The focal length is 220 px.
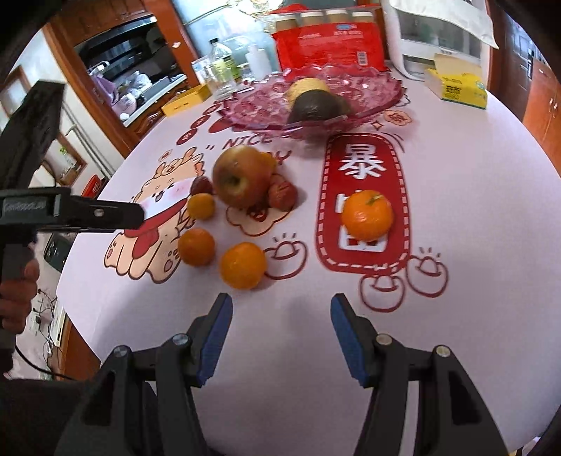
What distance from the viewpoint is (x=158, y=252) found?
0.813 feet

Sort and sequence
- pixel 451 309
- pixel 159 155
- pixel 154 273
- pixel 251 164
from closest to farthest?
pixel 451 309 < pixel 251 164 < pixel 154 273 < pixel 159 155

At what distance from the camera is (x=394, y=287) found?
155mm

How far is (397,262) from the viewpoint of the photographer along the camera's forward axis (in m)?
0.165

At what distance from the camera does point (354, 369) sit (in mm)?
72

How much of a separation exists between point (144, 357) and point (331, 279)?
0.148 m

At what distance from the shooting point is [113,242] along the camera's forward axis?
29.9 cm

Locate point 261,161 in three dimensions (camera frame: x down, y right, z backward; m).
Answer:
(-0.079, -0.020, -0.201)

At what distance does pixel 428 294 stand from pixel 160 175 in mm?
450

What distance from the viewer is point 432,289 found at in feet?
0.471

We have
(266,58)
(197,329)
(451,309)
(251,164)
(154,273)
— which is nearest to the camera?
(197,329)

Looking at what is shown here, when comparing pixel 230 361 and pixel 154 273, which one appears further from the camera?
pixel 154 273

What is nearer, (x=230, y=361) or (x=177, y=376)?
(x=177, y=376)

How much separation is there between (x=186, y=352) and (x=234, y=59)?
78.4 cm

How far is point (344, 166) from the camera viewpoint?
23.8cm

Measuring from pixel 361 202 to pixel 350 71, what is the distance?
309 millimetres

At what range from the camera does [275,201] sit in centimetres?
20.9

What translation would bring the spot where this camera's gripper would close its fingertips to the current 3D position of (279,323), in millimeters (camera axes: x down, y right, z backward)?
(30, -2, -38)

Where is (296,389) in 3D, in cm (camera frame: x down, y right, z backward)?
(11.3, 1.2, -13.5)

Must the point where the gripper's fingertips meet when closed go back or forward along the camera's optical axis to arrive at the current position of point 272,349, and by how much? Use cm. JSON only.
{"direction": "forward", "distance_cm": 2.7}

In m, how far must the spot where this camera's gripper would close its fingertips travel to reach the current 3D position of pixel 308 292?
0.050

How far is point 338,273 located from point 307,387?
97 millimetres

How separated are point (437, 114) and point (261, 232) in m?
0.378

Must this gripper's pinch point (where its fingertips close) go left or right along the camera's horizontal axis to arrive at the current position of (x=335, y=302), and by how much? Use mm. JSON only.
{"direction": "right", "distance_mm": 28}

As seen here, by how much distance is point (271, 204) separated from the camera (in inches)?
8.48

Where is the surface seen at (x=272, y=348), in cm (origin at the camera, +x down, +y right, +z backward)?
(8.6, -0.7, -15.7)
